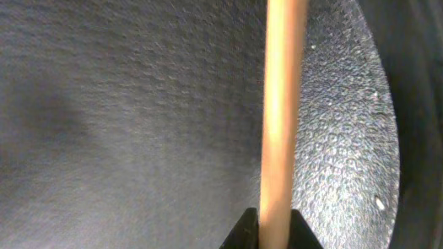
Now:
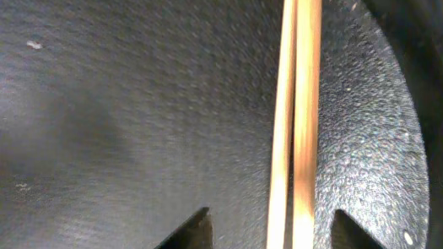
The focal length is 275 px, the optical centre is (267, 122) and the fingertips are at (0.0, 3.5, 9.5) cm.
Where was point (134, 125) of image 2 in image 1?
[98, 108]
